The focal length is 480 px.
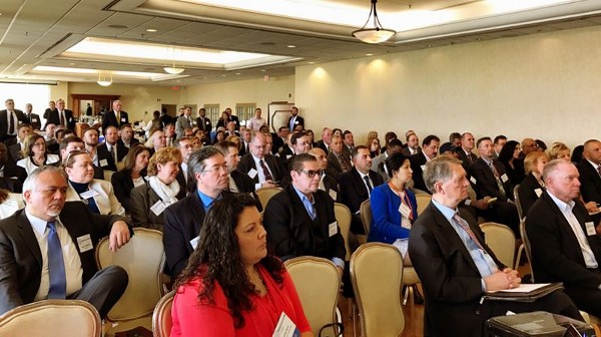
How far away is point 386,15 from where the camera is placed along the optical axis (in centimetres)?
971

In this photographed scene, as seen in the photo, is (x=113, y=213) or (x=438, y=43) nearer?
(x=113, y=213)

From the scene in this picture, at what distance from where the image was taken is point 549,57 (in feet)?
29.1

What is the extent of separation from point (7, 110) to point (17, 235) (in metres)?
10.1

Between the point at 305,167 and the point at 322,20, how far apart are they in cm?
642

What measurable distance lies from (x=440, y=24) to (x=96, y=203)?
7.36 metres

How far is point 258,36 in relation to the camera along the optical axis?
941cm

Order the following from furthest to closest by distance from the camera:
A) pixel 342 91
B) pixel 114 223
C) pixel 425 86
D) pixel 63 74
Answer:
pixel 63 74
pixel 342 91
pixel 425 86
pixel 114 223

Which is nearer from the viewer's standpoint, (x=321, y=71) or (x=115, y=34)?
(x=115, y=34)

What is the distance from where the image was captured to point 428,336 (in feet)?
8.68

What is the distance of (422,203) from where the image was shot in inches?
183

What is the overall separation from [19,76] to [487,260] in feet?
71.8

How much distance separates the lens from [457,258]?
2.56 m

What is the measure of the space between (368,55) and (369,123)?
1.73 meters

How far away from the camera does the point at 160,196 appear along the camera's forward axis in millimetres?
3908

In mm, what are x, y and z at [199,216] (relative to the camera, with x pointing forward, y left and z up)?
(2885, 607, -287)

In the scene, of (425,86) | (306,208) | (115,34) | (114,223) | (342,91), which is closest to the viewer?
(114,223)

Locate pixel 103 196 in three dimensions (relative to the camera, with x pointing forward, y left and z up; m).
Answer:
(3.91, 1.61, -0.23)

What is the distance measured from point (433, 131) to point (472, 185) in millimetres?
4923

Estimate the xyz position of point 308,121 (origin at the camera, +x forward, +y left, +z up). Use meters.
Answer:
(14.48, -0.23, 1.41)

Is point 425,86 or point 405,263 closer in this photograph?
point 405,263

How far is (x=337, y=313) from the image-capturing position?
100 inches

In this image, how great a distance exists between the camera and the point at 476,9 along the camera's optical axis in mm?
8672
